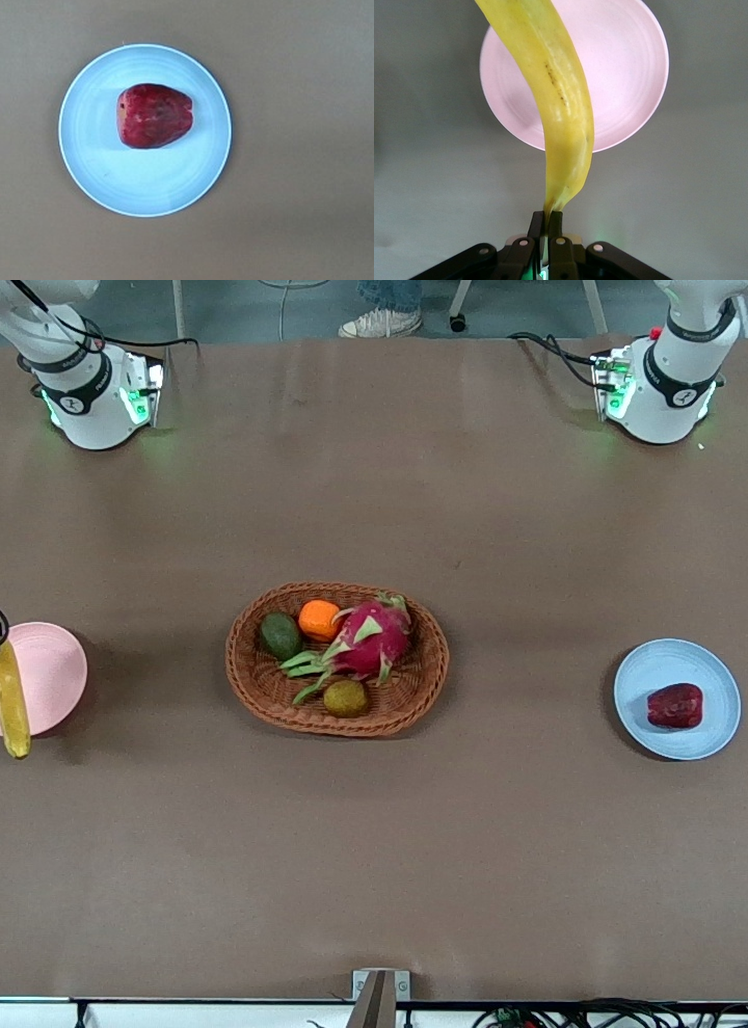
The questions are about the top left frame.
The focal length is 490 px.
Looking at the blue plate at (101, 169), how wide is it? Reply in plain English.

It measures about 20.1 centimeters.

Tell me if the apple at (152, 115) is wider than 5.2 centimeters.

Yes.

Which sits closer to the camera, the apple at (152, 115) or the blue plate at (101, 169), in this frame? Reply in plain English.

The apple.

